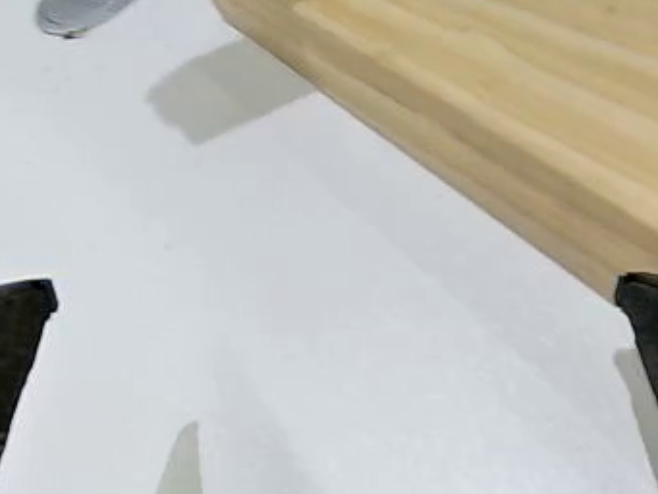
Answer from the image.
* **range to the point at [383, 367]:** 0.136 m
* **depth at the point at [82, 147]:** 0.229 m
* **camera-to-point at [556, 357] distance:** 0.126 m
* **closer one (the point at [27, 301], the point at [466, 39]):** the point at [27, 301]
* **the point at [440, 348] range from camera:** 0.135 m
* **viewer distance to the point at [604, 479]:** 0.107 m
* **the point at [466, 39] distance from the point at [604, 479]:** 0.107 m
